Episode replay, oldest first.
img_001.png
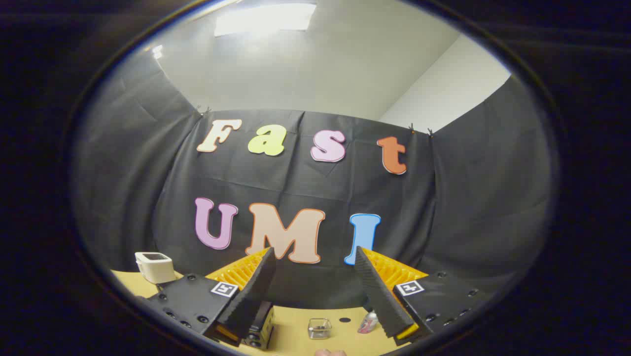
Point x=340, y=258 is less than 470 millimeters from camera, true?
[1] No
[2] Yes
[1] No
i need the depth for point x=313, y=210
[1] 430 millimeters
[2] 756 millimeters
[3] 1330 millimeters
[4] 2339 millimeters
[2] 756 millimeters
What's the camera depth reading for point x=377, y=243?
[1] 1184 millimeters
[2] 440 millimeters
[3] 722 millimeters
[3] 722 millimeters
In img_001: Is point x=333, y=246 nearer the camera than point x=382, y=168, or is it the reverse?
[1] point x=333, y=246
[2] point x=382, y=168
[1] point x=333, y=246
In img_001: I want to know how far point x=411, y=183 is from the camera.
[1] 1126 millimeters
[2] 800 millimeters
[2] 800 millimeters
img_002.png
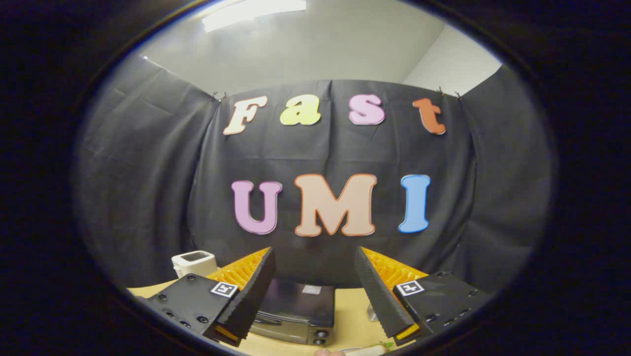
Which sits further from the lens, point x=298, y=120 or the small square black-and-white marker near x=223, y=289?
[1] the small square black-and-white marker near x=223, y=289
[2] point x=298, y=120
[2] point x=298, y=120
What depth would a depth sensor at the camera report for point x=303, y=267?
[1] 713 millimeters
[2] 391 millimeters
[1] 713 millimeters
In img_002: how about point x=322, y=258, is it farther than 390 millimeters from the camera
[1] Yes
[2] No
[1] Yes
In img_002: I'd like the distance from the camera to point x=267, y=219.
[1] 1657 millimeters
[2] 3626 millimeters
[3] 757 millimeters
[3] 757 millimeters
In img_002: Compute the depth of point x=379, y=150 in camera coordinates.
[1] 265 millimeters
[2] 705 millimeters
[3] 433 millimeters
[2] 705 millimeters
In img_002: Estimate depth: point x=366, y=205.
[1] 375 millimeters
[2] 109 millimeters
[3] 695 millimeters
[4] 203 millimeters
[3] 695 millimeters
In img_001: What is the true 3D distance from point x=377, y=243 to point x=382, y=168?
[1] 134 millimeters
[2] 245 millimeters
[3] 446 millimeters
[3] 446 millimeters
